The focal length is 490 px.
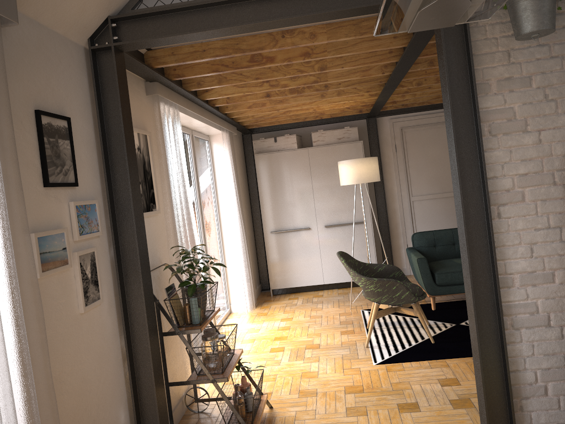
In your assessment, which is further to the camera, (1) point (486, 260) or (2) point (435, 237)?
(2) point (435, 237)

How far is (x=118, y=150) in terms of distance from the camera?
2653mm

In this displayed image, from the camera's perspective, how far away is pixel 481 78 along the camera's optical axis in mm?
2502

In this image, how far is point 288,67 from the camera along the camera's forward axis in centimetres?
392

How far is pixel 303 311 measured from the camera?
5.82m

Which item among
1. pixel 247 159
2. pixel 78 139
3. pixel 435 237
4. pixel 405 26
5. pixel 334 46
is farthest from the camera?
pixel 247 159

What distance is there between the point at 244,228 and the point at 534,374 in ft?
13.6

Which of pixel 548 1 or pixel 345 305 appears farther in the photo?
pixel 345 305

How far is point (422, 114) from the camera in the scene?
7.15m

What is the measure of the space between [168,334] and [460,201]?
1.82 m

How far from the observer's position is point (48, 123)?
2.18 metres

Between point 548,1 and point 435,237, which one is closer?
point 548,1

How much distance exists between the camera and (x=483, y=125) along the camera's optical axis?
2505 mm

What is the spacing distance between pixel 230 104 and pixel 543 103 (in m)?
3.44

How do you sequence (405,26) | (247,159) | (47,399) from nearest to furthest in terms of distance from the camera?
(405,26), (47,399), (247,159)

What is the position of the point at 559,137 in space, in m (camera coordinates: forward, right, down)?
(2.47, 1.40, -0.27)

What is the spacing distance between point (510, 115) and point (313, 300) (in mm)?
4327

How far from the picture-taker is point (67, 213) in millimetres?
2267

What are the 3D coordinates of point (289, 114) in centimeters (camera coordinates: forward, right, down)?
(603, 9, -95)

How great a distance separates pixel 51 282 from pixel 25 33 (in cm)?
107

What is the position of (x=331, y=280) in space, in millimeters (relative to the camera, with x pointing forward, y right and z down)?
(6747, 681, 1227)

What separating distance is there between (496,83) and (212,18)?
1.51 metres

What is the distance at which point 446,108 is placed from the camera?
8.17 ft
